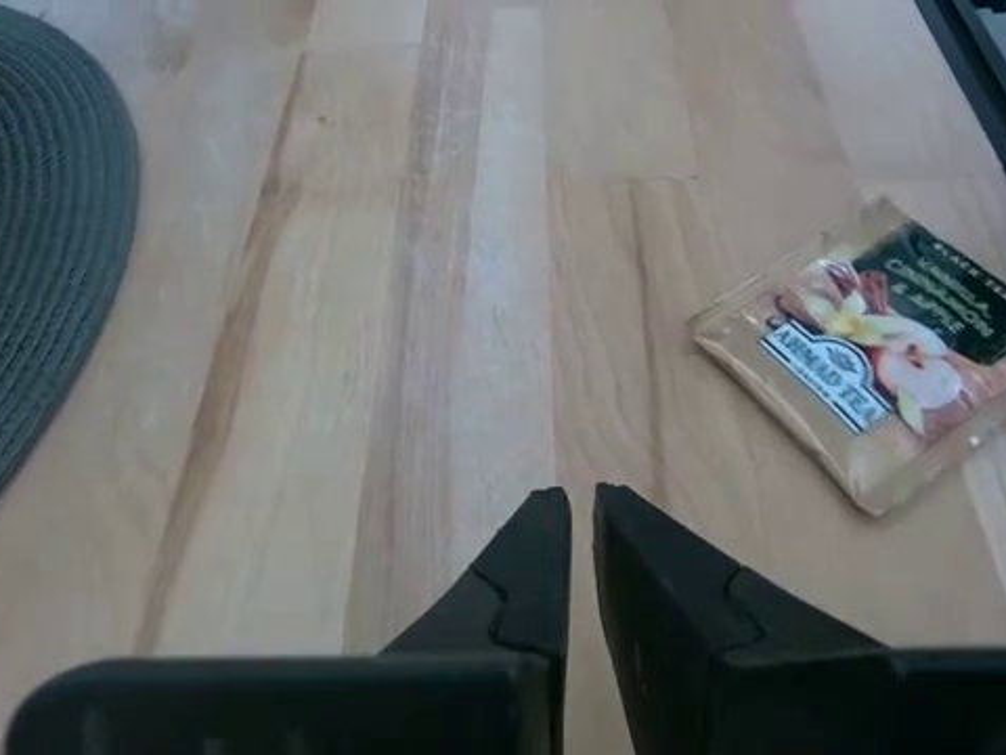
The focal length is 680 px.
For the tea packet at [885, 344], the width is 0.065 meters.
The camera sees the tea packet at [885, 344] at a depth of 0.165 meters.
